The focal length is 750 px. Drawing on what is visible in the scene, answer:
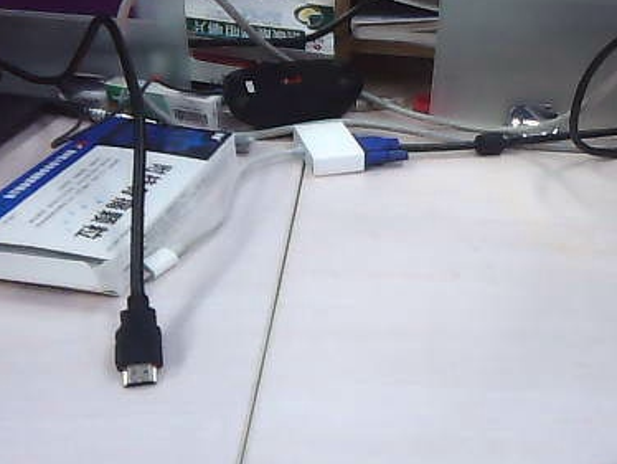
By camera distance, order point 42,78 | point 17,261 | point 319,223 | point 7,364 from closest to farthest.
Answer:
point 7,364, point 17,261, point 319,223, point 42,78

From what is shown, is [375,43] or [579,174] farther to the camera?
[375,43]

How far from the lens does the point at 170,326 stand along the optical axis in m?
0.38

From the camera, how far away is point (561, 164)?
0.57 m

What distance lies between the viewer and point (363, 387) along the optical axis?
34.2 cm

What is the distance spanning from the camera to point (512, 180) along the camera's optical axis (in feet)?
1.78

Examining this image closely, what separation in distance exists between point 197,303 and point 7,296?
0.10 metres

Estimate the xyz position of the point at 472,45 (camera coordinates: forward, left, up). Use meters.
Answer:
(0.588, -0.129, 0.147)

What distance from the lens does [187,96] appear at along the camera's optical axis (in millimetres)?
601

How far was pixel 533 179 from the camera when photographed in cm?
54.3

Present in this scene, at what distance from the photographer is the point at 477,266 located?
43.6 centimetres

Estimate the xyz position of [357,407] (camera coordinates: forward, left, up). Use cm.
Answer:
(33.1, -2.2, -7.8)

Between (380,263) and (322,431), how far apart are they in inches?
5.65

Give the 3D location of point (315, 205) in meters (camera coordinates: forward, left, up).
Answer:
(0.503, -0.005, 0.018)

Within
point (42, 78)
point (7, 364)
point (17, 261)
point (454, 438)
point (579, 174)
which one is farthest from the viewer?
point (42, 78)

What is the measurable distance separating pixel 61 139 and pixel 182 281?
22.0cm

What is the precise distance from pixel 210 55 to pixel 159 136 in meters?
0.13

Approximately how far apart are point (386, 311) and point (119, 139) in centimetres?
24.0

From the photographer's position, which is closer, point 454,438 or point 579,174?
point 454,438

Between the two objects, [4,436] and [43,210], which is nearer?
[4,436]

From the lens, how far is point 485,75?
598 mm

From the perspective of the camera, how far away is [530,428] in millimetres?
317

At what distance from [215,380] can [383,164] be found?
0.863 feet
